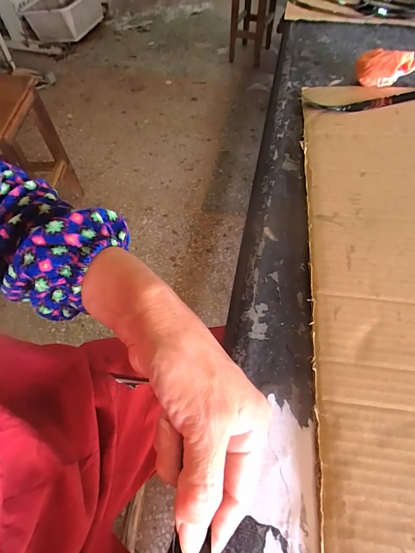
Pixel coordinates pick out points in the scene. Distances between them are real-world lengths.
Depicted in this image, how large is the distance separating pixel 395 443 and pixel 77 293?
24.3cm

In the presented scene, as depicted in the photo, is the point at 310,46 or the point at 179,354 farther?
the point at 310,46

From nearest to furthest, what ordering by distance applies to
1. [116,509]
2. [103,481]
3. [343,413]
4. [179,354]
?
[179,354]
[343,413]
[103,481]
[116,509]

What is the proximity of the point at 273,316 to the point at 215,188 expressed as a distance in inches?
53.53

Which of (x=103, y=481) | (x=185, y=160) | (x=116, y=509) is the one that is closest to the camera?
(x=103, y=481)

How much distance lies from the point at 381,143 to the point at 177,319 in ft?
1.284

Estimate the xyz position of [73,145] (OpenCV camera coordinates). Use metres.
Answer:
(-0.779, -0.765, 1.838)

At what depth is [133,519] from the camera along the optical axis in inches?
25.25

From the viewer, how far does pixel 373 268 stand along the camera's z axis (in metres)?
0.294

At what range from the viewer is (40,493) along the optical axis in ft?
0.892

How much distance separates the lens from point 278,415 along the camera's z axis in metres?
0.236

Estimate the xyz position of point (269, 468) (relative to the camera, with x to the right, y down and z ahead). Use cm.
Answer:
(4.3, 13.4, 21.6)

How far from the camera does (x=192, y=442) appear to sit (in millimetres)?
142

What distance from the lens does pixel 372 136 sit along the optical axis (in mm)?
416

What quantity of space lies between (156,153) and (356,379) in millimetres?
1726

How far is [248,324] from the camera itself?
0.280 meters

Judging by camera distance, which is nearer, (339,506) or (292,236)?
(339,506)

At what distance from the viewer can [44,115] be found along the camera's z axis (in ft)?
4.013

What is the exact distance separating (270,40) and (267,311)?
278.8cm

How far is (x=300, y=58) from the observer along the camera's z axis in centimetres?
57.8

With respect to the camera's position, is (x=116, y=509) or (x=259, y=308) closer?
(x=259, y=308)

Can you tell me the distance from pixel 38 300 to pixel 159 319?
110 millimetres

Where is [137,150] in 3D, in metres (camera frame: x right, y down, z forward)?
(-0.384, -0.691, 1.727)
